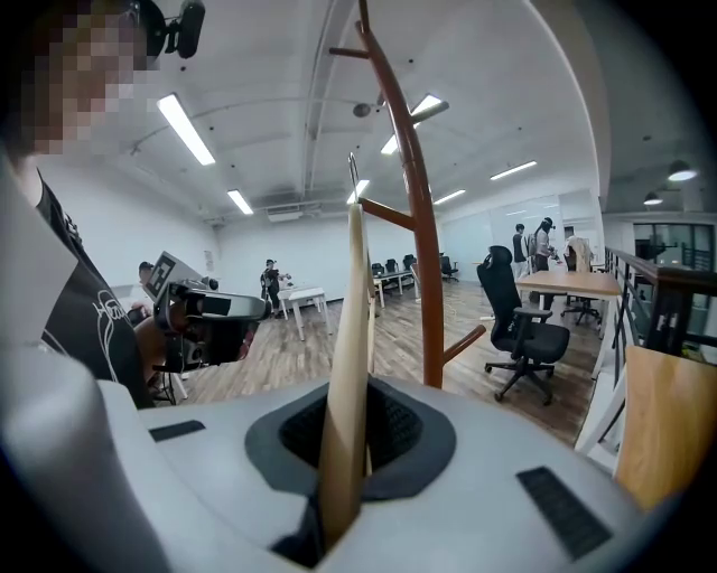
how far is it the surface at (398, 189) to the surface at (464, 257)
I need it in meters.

3.364 m.

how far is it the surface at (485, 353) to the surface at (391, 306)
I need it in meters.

2.548 m.

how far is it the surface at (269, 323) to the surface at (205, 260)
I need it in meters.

2.371 m.

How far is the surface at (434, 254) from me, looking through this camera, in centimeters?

21.6 cm.

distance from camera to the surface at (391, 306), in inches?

156.6 in.

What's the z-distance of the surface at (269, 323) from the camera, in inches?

151.1 in.

